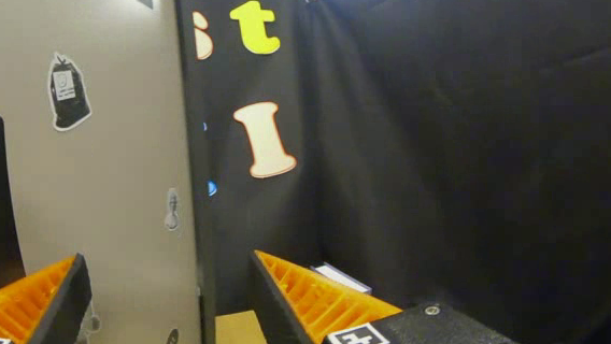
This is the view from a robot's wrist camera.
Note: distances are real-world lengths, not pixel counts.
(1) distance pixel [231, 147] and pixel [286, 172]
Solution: About 20.3 cm apart.
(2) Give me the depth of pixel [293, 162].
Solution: Close to 115.7 cm.
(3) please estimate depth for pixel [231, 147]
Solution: I'd say 106.8 cm.
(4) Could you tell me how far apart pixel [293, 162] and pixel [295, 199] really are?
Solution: Estimated: 14.0 cm.
